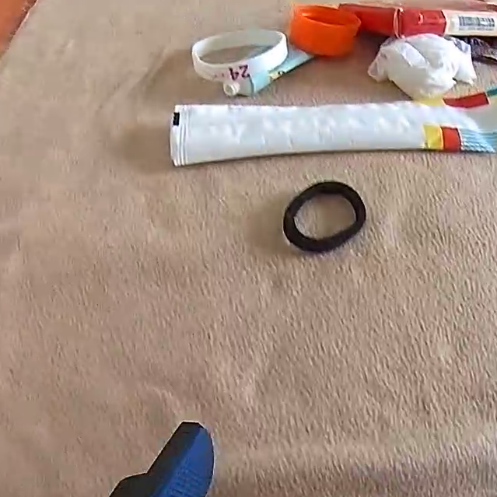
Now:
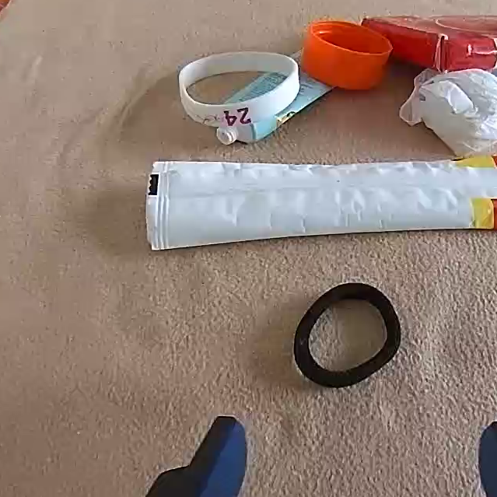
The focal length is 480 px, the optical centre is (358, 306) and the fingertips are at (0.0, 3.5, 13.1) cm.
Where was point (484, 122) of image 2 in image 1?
[435, 73]
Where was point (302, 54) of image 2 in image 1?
[290, 31]
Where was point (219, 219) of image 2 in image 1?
[227, 140]
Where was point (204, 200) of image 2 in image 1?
[215, 127]
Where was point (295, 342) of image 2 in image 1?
[284, 220]
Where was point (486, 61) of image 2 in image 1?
[436, 27]
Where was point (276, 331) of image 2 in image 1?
[269, 215]
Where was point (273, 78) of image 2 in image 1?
[266, 48]
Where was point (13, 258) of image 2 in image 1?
[59, 179]
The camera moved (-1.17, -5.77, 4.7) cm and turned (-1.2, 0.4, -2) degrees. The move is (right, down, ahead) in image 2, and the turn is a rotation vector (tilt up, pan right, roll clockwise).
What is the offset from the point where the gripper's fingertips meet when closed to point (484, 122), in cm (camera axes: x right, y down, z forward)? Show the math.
In image 1: (435, 73)
Lens distortion: too large to triangulate
Depth by eye ≈ 22.0 cm
Right of the camera ≈ 6.3 cm
Down from the camera ≈ -9.1 cm
From the fingertips = (right, down, depth) - fingertips = (6.3, -9.1, 22.0) - (0.0, 3.5, 13.1) = (6.3, -12.6, 8.9) cm
Between the fingers? no
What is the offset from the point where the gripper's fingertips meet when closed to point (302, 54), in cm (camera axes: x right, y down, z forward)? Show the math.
In image 1: (290, 31)
Lens distortion: too large to triangulate
Depth by eye ≈ 22.9 cm
Right of the camera ≈ -2.9 cm
Down from the camera ≈ -13.4 cm
From the fingertips = (right, down, depth) - fingertips = (-2.9, -13.4, 22.9) - (0.0, 3.5, 13.1) = (-2.9, -16.9, 9.8) cm
Between the fingers? no
